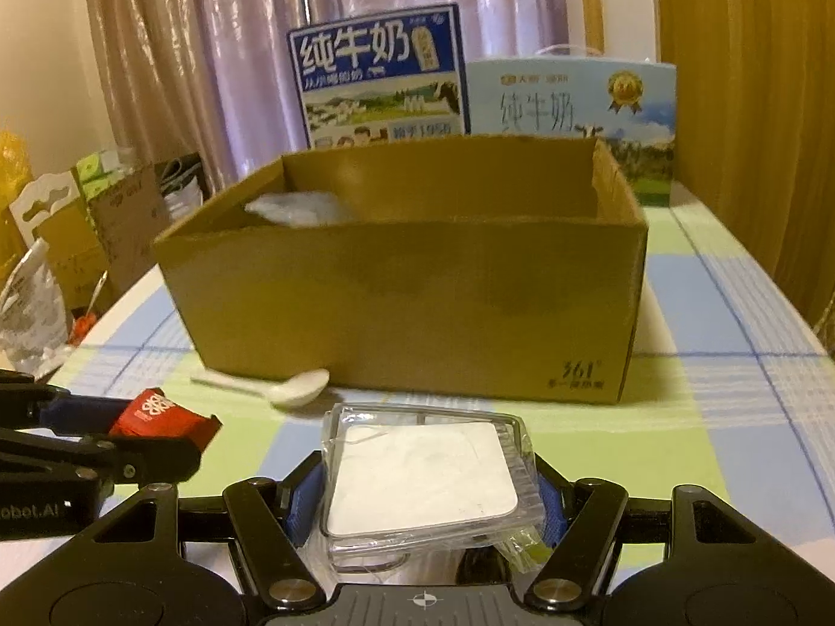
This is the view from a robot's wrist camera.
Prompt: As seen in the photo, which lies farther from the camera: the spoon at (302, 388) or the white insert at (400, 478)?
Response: The spoon

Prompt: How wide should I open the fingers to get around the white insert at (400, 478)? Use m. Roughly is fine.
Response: 0.05m

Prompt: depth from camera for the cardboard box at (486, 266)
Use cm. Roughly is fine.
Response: 24cm

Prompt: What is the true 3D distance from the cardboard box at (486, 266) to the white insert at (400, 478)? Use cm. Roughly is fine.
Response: 15cm

